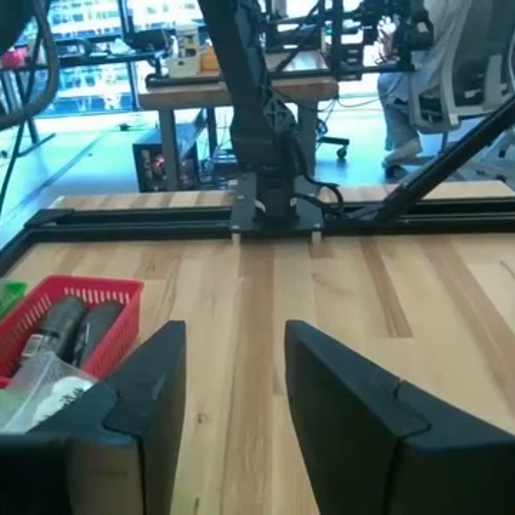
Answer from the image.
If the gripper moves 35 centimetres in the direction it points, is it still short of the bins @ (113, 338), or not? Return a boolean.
False

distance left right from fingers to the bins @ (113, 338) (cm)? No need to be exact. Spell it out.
Left by nine centimetres

